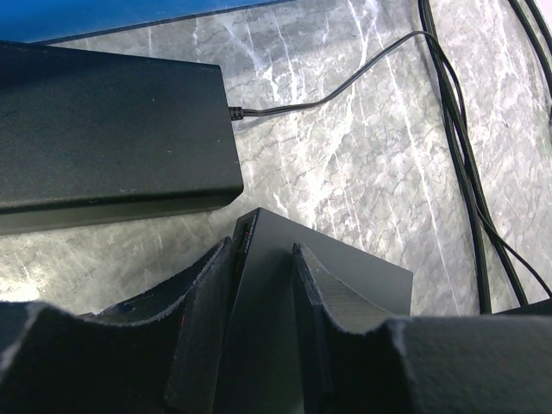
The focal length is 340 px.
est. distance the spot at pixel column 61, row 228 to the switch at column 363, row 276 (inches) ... 5.3
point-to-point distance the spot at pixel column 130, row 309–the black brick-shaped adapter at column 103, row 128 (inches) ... 2.7
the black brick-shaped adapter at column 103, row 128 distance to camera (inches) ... 4.5
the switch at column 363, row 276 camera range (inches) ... 6.6
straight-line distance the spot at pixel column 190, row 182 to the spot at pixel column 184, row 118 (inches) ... 1.0
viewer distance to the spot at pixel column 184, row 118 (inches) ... 5.1
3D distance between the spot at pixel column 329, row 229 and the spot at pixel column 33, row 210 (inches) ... 5.6
